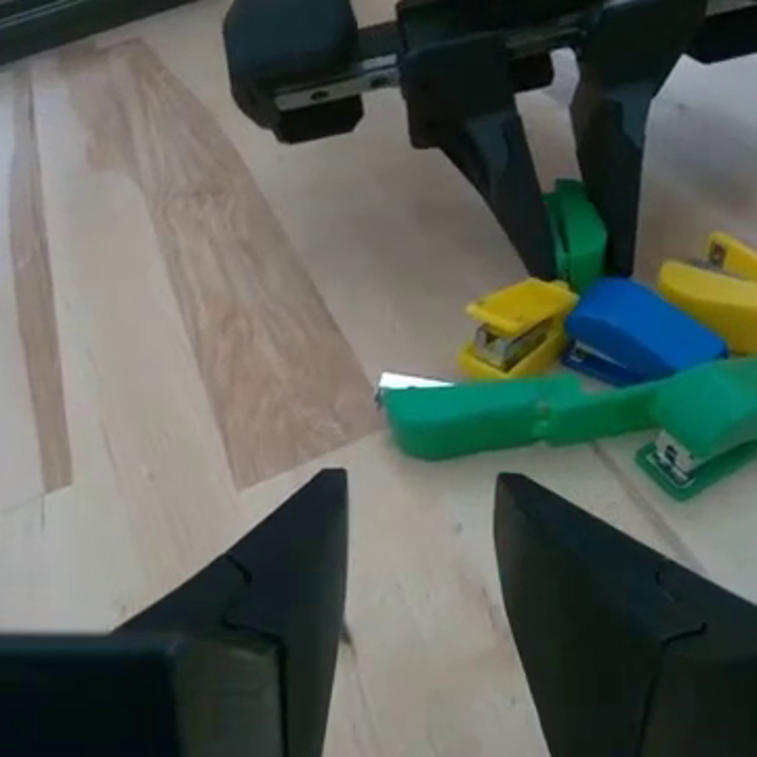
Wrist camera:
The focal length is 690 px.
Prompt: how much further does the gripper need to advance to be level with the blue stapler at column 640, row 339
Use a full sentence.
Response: The approach-axis offset between the TCP and the blue stapler at column 640, row 339 is 0.066 m.

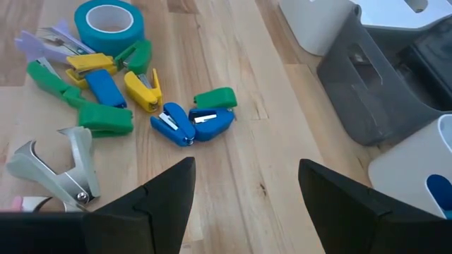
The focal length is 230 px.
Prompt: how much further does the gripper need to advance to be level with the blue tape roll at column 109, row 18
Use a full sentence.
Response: The approach-axis offset between the TCP and the blue tape roll at column 109, row 18 is 0.169 m.

